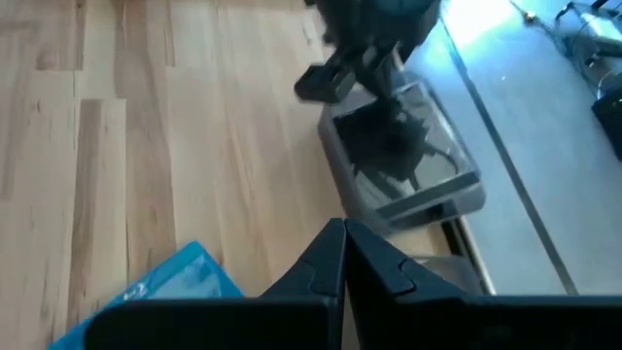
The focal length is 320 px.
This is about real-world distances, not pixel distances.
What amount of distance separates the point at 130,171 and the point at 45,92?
13.1 cm

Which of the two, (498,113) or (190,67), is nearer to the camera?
(190,67)

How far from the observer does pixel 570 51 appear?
7.856 feet

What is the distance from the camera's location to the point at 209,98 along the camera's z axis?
39.6 cm

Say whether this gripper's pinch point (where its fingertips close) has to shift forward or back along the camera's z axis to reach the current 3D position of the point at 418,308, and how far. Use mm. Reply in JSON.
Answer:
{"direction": "back", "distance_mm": 63}

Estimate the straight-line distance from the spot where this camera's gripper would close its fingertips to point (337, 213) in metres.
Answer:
0.273

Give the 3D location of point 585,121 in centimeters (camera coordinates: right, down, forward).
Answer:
(195.1, -39.5, 224.7)

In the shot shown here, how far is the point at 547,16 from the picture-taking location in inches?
96.37

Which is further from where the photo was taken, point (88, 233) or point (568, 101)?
point (568, 101)

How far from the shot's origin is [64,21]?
0.381 metres

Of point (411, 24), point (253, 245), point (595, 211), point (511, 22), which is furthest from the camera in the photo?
point (511, 22)

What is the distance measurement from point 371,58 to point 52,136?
33.8 cm

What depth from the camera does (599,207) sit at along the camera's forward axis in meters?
1.915

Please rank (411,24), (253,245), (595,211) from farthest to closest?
(595,211) → (253,245) → (411,24)

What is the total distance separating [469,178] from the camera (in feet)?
1.098

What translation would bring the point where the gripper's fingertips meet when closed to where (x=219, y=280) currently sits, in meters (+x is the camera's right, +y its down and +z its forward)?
(-0.104, 0.084, 0.199)

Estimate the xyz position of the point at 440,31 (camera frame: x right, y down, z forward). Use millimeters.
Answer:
(894, -1022, 2220)

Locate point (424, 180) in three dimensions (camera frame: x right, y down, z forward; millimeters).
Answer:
(120, 5, 345)

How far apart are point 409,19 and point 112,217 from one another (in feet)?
1.099

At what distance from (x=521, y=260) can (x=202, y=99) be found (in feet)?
5.800

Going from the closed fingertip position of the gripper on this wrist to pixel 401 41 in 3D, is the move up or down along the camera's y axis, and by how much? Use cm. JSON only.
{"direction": "up", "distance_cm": 14.2}

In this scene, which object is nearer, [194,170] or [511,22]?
[194,170]

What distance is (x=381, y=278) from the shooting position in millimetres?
64

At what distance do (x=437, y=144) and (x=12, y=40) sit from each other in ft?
1.623

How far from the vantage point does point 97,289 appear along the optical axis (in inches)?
11.14

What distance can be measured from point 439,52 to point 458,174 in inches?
81.85

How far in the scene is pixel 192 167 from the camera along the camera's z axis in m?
0.354
